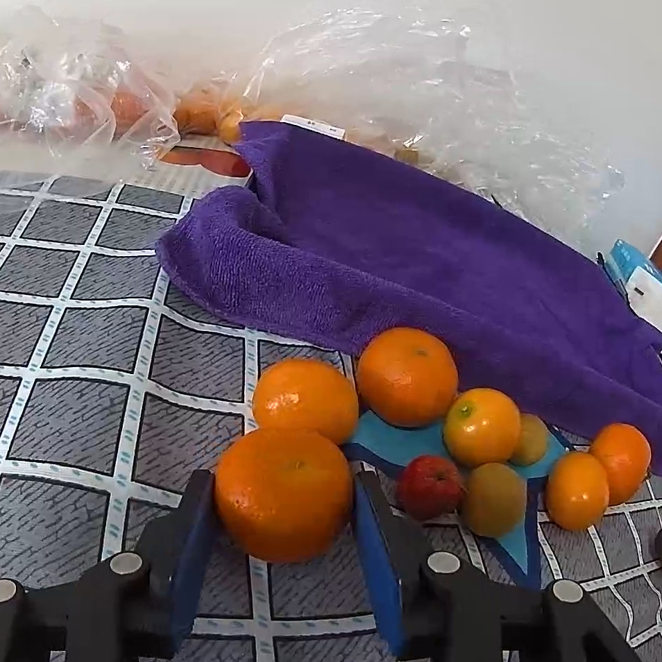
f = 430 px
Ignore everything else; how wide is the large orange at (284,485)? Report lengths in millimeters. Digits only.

35

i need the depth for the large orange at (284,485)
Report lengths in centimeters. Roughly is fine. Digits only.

10

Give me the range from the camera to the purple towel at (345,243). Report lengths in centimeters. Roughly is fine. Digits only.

25

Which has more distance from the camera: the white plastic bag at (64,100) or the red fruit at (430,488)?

white plastic bag

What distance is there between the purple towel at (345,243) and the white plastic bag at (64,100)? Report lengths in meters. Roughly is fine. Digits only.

0.22

